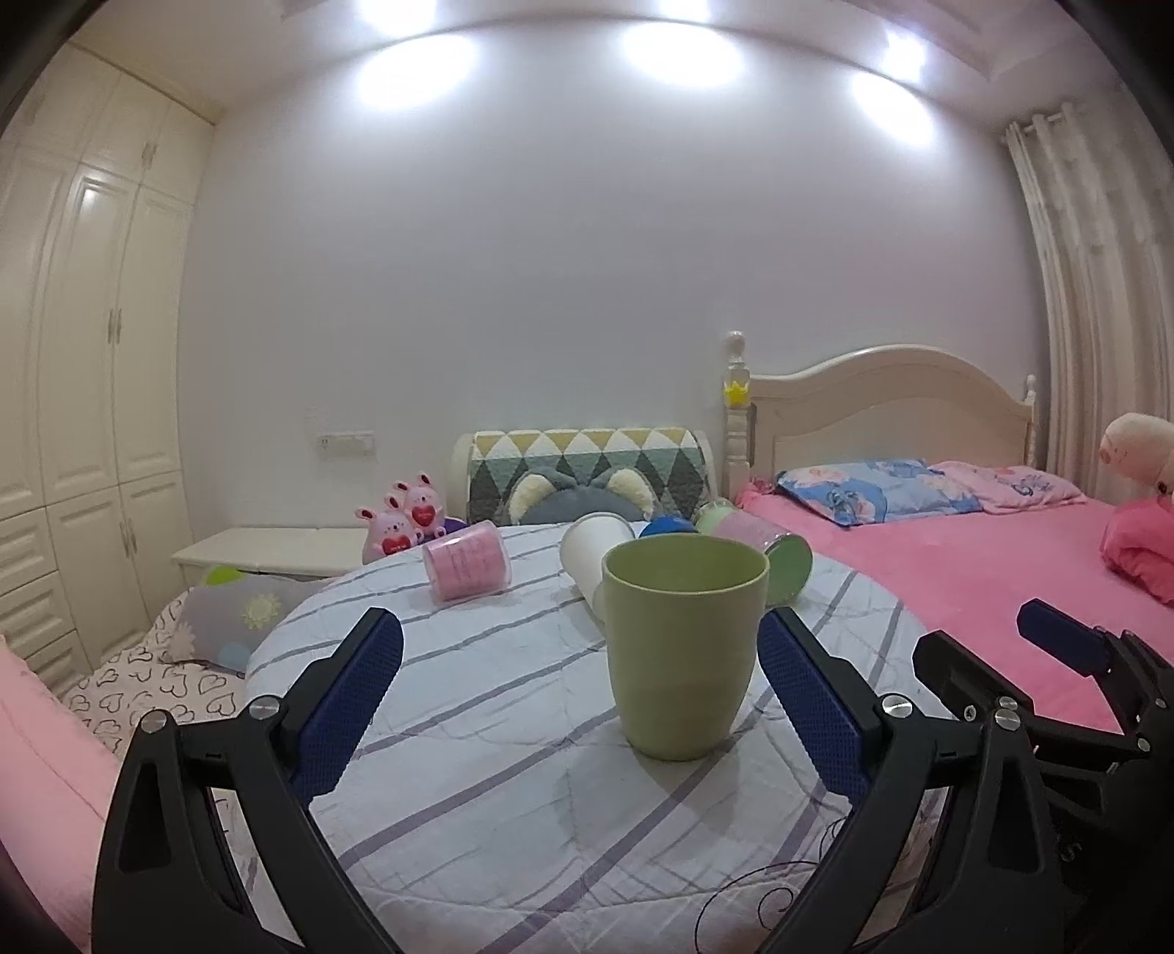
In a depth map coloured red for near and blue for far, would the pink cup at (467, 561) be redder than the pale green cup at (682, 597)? No.
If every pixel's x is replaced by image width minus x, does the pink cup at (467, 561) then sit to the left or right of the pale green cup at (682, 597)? Right.
